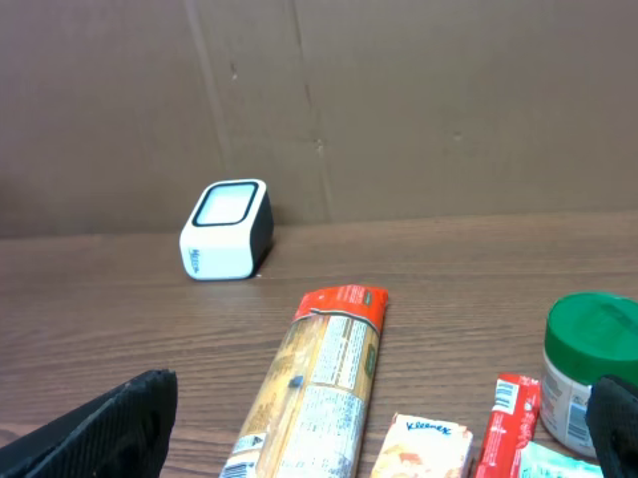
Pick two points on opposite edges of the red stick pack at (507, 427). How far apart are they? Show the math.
True size: about 2.9 cm
Edges: (488, 423), (532, 434)
Apparent size = sqrt((532 - 488)^2 + (434 - 423)^2) = 45 px
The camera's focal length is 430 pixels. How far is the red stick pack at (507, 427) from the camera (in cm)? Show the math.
Depth = focal length * true size / apparent size = 430 * 2.9 / 45 = 27.7 cm
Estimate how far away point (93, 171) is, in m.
0.67
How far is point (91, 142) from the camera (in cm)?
65.2
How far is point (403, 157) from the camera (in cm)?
60.3
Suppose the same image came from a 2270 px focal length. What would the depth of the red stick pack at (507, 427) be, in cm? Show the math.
Depth = focal length * true size / apparent size = 2270 * 2.9 / 45 = 146.3 cm
